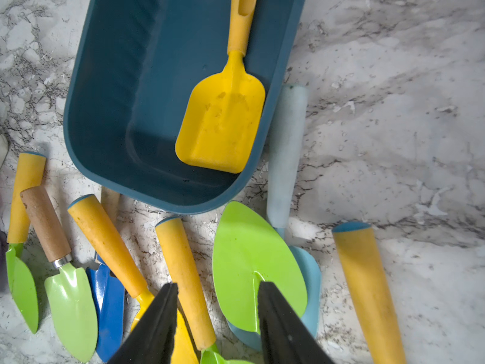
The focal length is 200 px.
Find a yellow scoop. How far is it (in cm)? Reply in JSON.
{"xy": [220, 124], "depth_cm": 18.5}
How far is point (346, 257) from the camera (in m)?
0.142
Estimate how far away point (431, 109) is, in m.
0.150
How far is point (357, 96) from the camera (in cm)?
16.5
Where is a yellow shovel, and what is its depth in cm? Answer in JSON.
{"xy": [87, 211], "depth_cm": 18.5}
